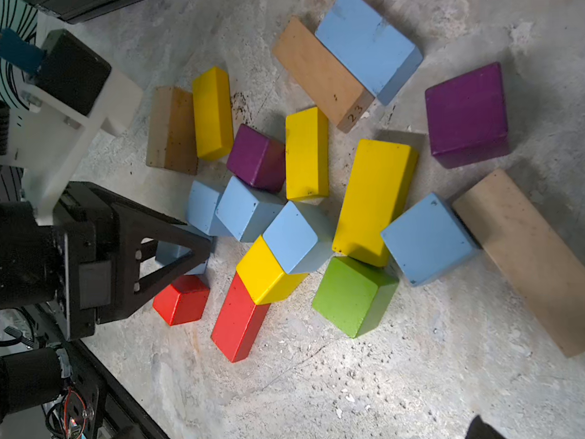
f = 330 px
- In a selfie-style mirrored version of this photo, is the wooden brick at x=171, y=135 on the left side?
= no
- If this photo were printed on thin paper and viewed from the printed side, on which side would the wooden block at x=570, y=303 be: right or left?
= right
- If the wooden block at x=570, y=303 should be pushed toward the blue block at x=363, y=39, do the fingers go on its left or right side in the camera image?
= right
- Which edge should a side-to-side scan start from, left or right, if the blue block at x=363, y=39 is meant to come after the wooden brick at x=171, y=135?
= left
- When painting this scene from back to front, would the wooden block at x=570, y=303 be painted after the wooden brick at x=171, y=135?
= yes
